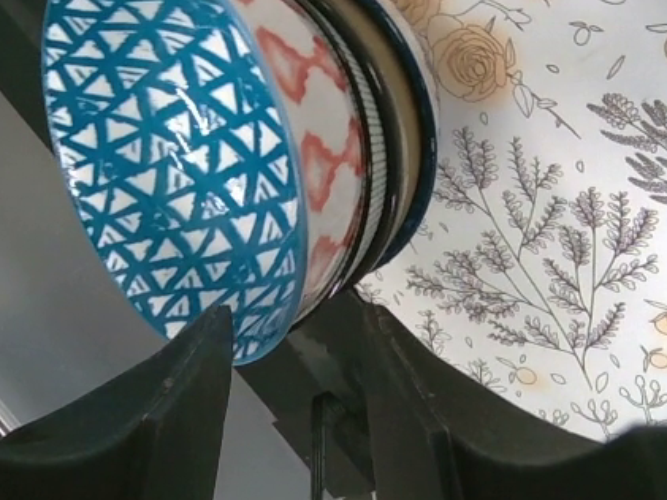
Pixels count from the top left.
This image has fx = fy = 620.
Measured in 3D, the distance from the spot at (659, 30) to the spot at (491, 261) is 10.5 cm.
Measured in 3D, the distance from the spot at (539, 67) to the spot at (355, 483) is 27.0 cm.
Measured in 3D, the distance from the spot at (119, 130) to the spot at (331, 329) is 16.1 cm.
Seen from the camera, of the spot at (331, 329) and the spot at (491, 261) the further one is the spot at (331, 329).
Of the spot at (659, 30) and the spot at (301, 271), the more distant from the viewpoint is the spot at (659, 30).
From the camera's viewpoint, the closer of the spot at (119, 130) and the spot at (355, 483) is the spot at (119, 130).
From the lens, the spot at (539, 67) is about 21.2 cm away.
